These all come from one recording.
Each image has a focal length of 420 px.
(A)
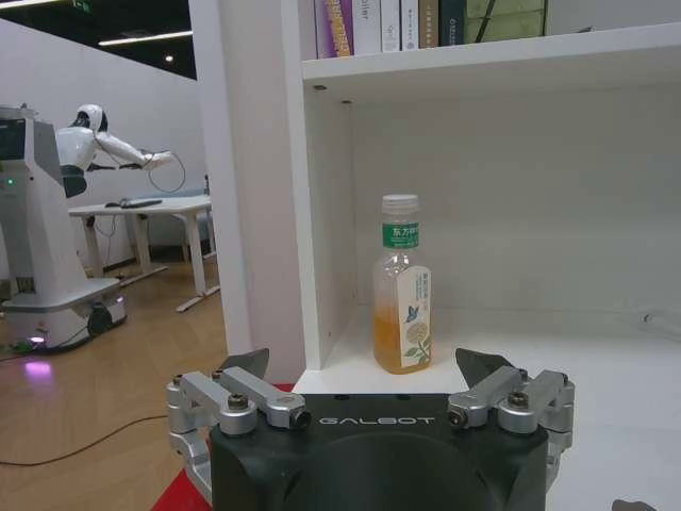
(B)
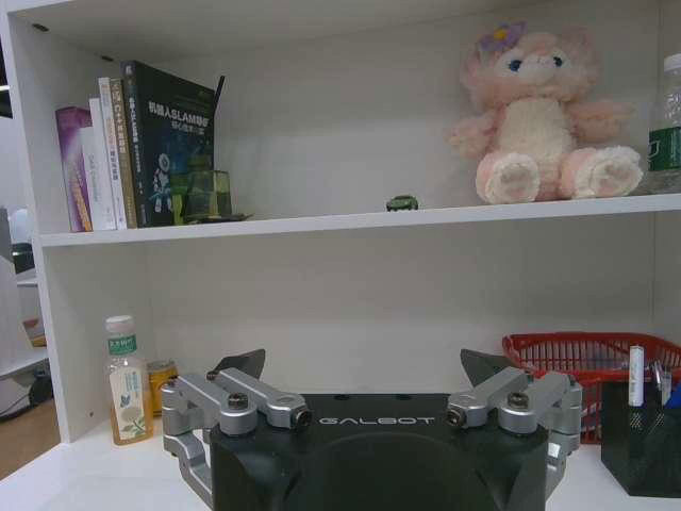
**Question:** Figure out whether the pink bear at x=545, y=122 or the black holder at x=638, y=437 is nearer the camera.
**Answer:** the black holder

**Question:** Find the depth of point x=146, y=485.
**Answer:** 21.2 in

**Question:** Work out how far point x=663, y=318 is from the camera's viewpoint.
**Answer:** 26.4 in

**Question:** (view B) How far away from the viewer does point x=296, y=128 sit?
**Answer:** 31.0 in

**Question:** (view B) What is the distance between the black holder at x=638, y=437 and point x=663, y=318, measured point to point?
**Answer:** 11.3 in

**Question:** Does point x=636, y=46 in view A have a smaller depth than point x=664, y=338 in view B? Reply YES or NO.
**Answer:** YES

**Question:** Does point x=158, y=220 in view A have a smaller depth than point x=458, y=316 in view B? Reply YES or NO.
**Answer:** NO

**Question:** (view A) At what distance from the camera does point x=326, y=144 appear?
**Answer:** 20.2 in

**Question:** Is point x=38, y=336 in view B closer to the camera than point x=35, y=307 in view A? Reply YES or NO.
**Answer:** NO

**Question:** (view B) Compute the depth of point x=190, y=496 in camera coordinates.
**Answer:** 20.2 in

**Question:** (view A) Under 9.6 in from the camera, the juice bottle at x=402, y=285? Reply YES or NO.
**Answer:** NO

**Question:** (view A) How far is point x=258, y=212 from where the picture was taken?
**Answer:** 29.1 in

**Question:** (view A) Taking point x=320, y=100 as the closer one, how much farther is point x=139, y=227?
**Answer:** 125.2 in

